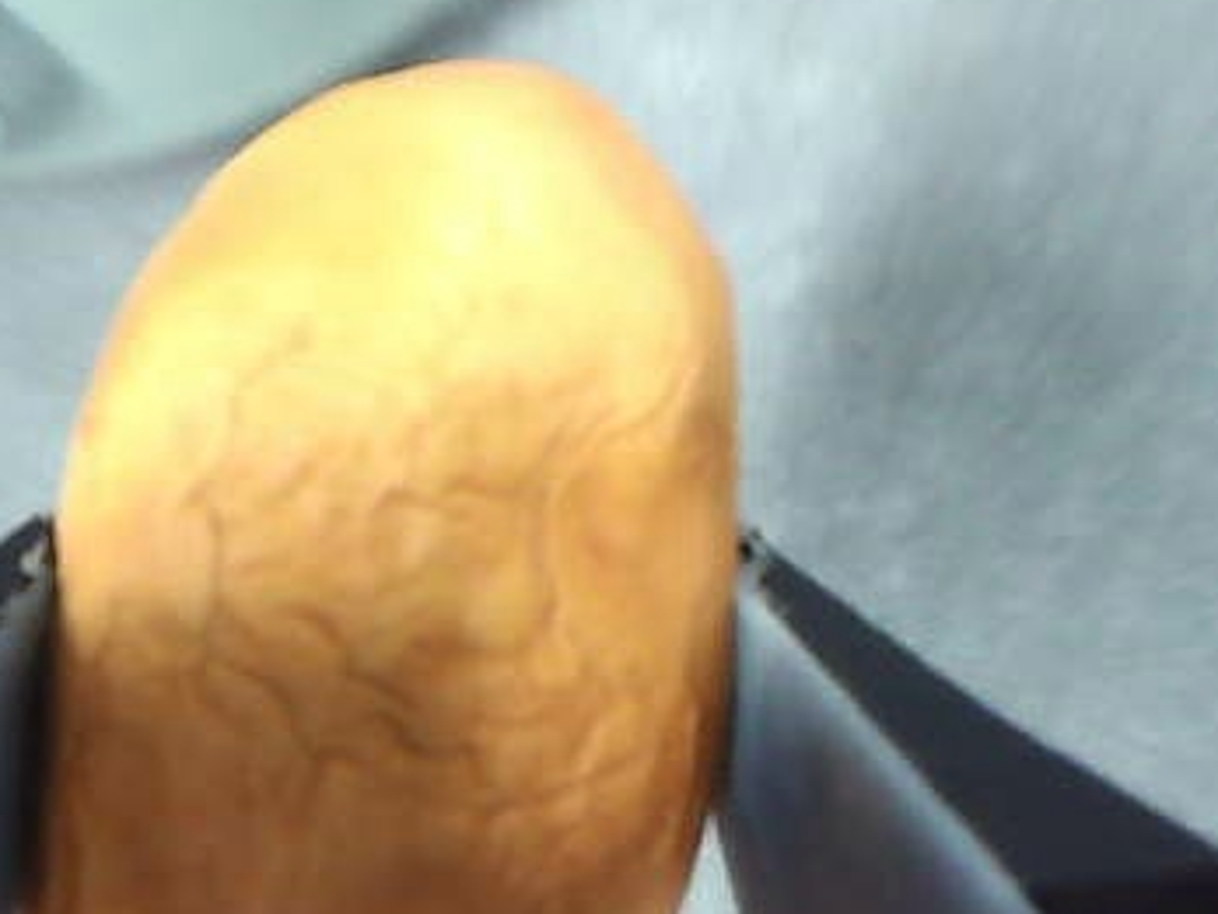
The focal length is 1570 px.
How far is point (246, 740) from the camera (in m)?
0.097
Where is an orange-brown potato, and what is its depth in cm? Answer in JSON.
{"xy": [393, 520], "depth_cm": 9.7}
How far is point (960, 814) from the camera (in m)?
0.087
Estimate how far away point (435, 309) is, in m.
0.102
